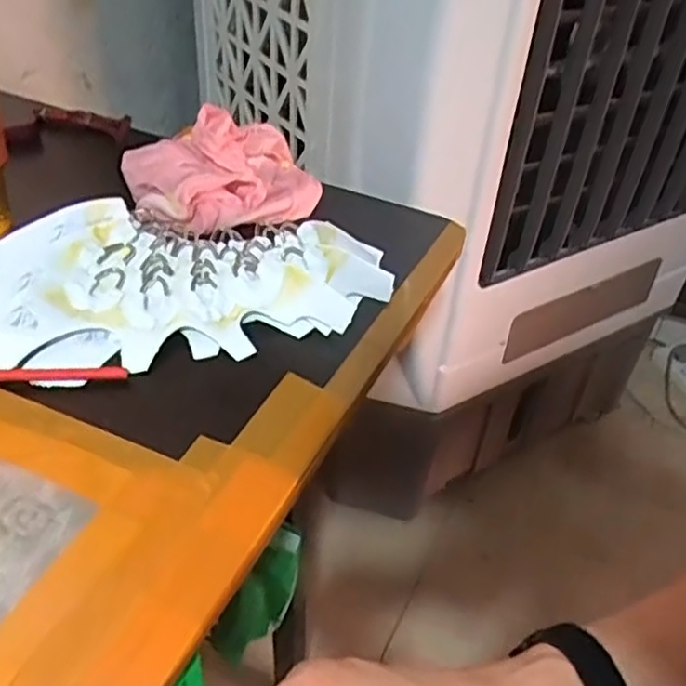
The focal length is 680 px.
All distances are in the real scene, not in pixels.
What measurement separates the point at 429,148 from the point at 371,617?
70.6 cm

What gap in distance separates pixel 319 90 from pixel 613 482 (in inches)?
33.07

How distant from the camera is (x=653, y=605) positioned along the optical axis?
1.042 feet

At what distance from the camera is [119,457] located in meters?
0.356

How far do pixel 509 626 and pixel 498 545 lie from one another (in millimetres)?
123

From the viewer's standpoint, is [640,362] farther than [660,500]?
Yes

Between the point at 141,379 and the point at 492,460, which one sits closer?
the point at 141,379

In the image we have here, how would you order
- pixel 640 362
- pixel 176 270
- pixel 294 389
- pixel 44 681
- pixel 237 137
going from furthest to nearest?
pixel 640 362 → pixel 237 137 → pixel 176 270 → pixel 294 389 → pixel 44 681

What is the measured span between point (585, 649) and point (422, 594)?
31.73 inches

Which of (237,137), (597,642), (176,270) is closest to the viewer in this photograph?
(597,642)

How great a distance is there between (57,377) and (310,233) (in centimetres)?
18.2

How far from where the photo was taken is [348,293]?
1.472 ft

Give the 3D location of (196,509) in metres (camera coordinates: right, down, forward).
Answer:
(-0.072, 0.082, 0.337)

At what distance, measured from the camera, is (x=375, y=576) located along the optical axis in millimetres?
1053

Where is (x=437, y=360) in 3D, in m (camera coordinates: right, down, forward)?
(0.113, 0.021, 0.815)

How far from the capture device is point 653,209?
1045 mm

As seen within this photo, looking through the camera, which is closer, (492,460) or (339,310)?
(339,310)

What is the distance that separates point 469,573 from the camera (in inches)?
42.95

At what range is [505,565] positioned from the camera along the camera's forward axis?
43.50 inches

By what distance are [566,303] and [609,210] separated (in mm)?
147

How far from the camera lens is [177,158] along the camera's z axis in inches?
20.60

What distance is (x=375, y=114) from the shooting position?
63.6cm

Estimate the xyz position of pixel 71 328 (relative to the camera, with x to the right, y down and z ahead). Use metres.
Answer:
(-0.165, -0.009, 0.412)
